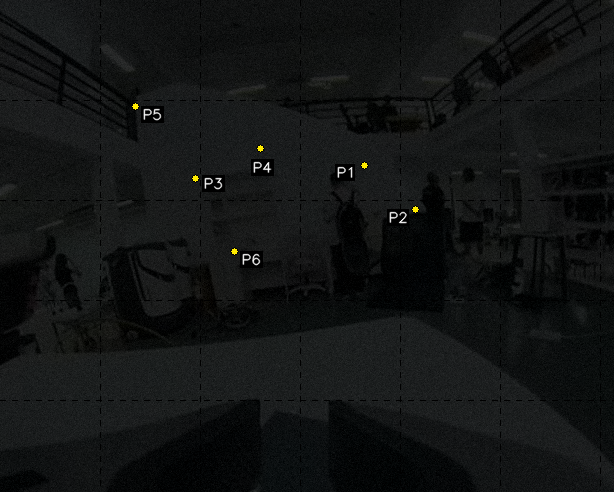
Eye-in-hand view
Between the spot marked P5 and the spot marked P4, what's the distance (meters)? 2.43 m
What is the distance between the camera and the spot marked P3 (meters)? 3.62 m
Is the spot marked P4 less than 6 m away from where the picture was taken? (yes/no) yes
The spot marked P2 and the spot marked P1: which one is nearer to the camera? the spot marked P1
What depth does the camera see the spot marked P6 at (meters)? 3.68 m
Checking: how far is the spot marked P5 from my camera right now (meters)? 3.57 m
